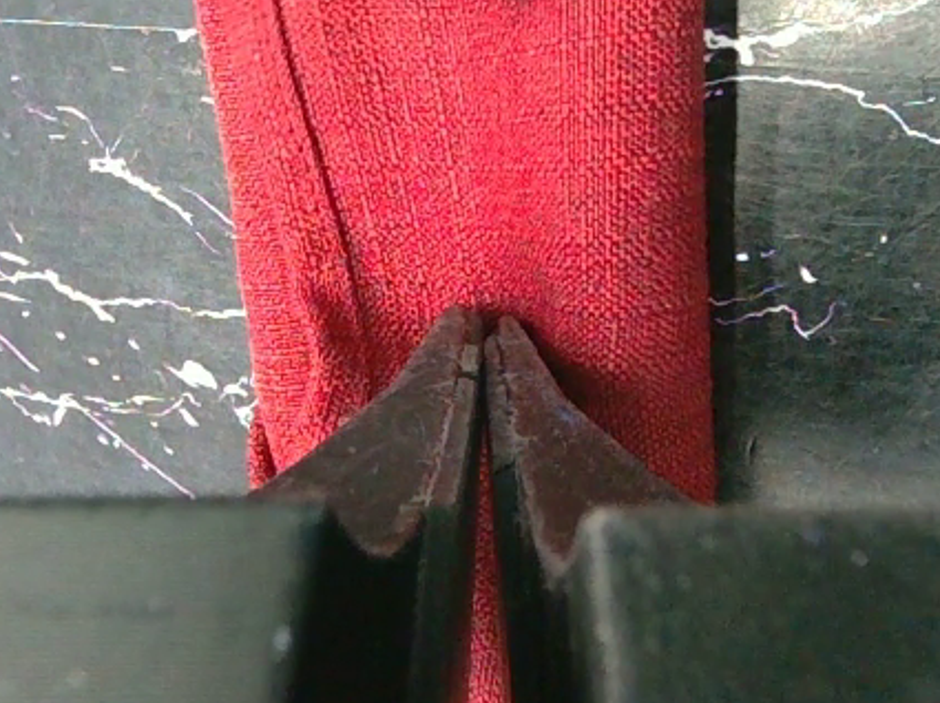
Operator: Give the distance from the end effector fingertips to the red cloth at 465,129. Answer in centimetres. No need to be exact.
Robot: 3
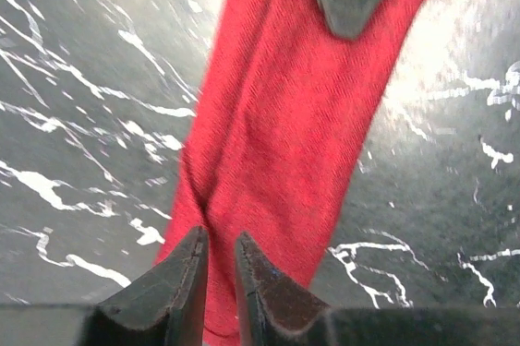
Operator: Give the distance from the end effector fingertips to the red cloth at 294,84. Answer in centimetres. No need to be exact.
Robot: 8
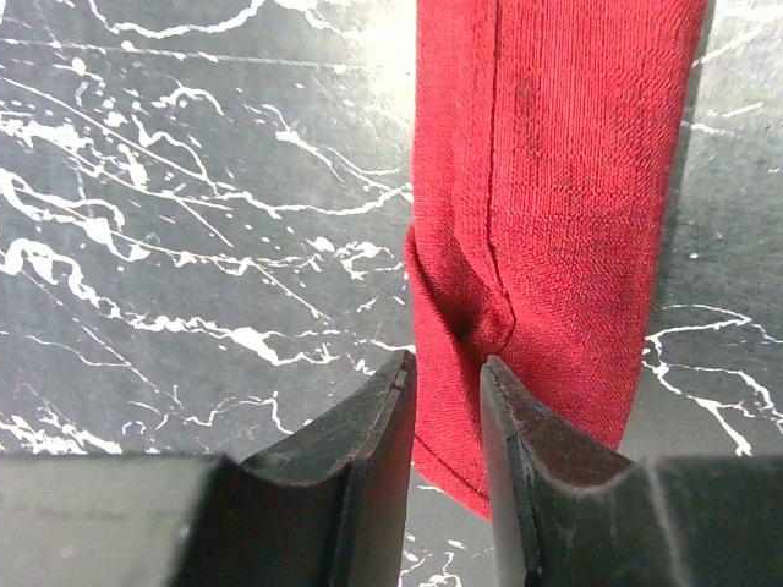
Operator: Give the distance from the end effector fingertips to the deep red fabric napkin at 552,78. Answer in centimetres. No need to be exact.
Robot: 8
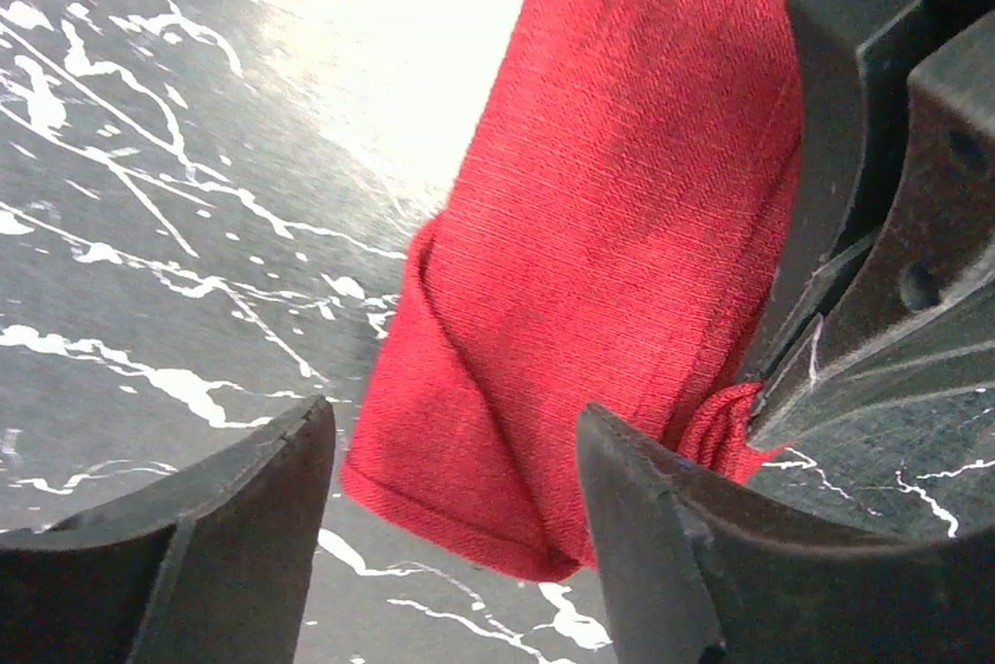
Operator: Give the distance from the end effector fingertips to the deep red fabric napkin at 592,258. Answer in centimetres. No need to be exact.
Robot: 6
